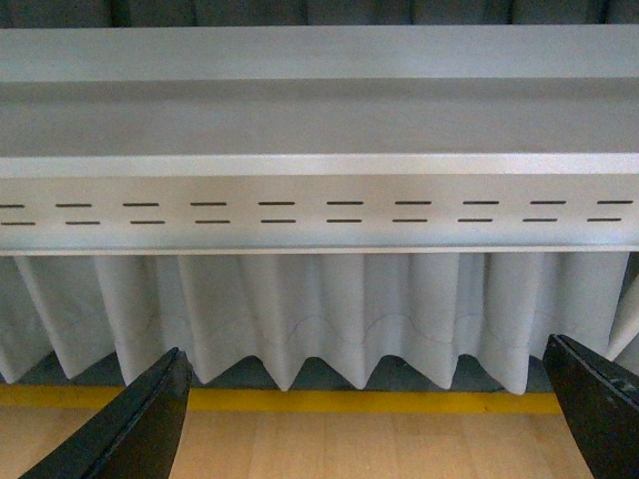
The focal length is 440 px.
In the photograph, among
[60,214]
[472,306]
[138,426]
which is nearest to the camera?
[138,426]

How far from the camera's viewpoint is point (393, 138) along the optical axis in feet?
1.508

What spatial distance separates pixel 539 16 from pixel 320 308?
49.1cm

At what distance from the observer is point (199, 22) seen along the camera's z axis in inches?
19.56

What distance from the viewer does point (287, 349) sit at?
26.81 inches

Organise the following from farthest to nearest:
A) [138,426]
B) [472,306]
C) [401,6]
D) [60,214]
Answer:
[472,306]
[60,214]
[401,6]
[138,426]

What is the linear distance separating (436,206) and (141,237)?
441mm

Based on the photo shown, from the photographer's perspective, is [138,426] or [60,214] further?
[60,214]

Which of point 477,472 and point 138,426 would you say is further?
point 477,472

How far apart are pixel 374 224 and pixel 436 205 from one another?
97 millimetres

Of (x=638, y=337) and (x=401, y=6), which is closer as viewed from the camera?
(x=401, y=6)

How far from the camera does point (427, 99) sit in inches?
18.93

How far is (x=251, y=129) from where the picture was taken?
48.1cm

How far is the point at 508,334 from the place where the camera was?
664 mm

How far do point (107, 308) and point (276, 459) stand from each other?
0.360 meters

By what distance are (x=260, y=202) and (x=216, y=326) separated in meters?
0.233

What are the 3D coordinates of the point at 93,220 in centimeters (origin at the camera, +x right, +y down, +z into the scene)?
(-33.1, -2.8, 64.0)

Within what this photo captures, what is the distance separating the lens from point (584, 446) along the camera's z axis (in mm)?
87

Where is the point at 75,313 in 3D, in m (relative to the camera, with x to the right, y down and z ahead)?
(-0.403, 0.122, 0.717)

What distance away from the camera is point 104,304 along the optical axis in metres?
0.690

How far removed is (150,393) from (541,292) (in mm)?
744

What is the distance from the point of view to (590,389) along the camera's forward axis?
8.4 cm

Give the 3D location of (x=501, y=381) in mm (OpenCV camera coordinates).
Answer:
(285, 223, 686)
